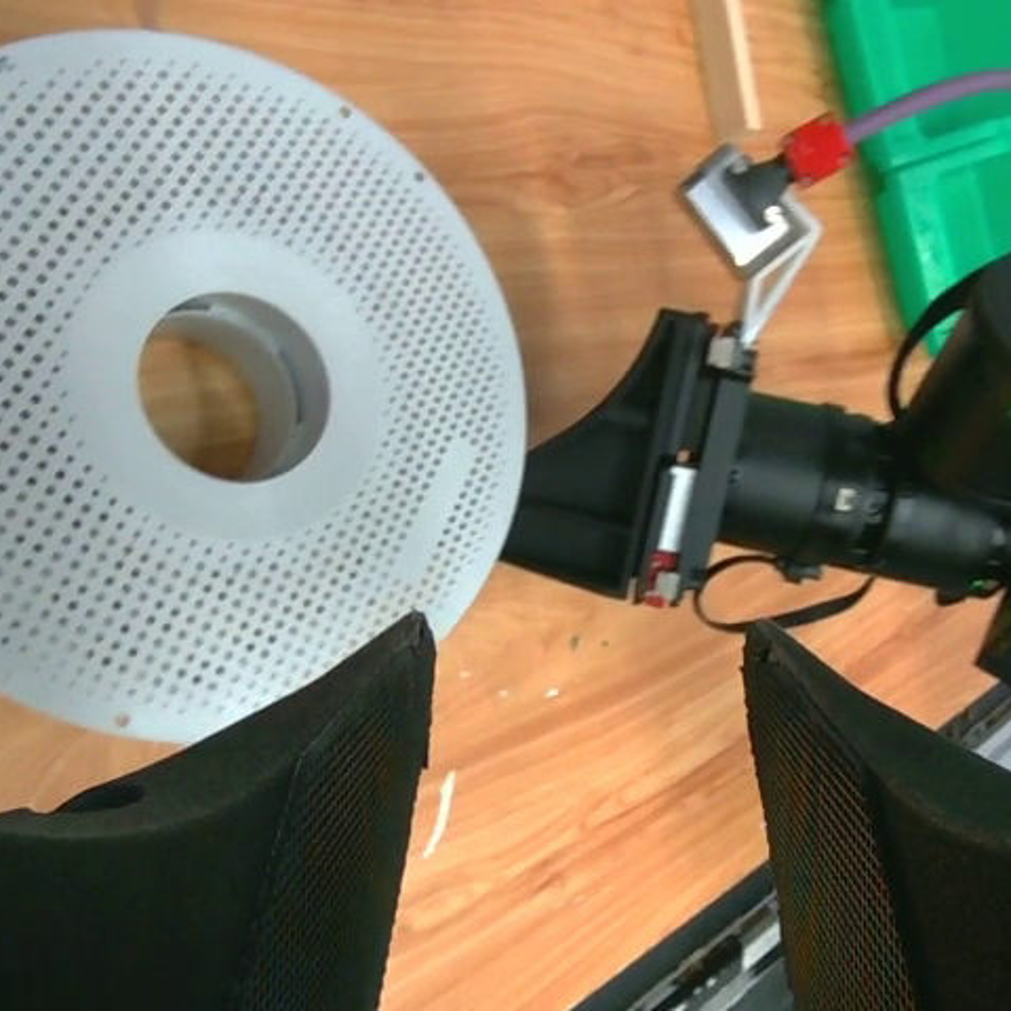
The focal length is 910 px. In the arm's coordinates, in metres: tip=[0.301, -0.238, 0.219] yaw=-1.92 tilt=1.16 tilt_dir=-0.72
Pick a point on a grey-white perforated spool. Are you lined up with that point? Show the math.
Grey-white perforated spool: pixel (119, 177)
Going straight down, the gripper lands at: (270, 632)
Error right in the image ≈ -0.053 m
Error up in the image ≈ 0.118 m
Image right, in the arm's axes = (cos(yaw), sin(yaw)) = (cos(-1.92), sin(-1.92)) = (-0.342, -0.940)
Image up, in the arm's axes = (-sin(yaw), cos(yaw)) = (0.940, -0.342)
Move = error right × image right + error up × image up = -0.053 × (-0.342, -0.940) + 0.118 × (0.940, -0.342) = (0.129, 0.009) m
New position = tip + move = (0.301, -0.238) + (0.129, 0.009) = (0.430, -0.229) m
Length of the move = √(0.129² + 0.009²) = 0.129 m
Lined up (within 0.02 m)? 0.129 ≥ 0.02, so no
